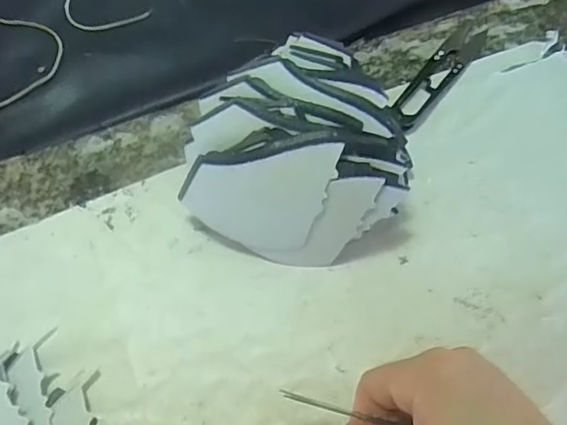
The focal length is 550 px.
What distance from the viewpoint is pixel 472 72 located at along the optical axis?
367 mm

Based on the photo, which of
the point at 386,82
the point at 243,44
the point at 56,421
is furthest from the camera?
the point at 243,44

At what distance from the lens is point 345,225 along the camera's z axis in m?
0.296

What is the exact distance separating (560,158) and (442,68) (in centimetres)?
9.4

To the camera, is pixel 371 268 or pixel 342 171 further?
pixel 371 268

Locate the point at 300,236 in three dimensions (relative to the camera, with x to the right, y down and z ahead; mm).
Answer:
(10, 13, 303)

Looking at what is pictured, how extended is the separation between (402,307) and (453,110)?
0.446 feet

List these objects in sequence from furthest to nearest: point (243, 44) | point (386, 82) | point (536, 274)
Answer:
point (243, 44), point (386, 82), point (536, 274)

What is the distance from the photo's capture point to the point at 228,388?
0.296 m

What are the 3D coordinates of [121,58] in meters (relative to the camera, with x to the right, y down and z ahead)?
(-0.117, -0.112, 0.398)

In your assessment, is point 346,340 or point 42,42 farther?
point 42,42

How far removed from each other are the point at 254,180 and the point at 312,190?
32mm

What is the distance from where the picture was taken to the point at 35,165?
1.133 feet

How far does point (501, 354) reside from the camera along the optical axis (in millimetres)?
300

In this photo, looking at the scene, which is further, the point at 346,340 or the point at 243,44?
the point at 243,44

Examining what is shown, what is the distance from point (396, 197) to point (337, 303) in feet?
0.229

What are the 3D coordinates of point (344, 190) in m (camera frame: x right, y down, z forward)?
(0.032, -0.011, 0.287)

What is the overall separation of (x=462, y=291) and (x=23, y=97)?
32.1cm

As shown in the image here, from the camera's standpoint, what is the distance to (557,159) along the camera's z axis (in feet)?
1.115

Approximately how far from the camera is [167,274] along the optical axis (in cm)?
31.8

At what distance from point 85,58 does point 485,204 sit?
0.969ft

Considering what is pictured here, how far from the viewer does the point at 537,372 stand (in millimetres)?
296

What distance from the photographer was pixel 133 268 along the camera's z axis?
0.321 m
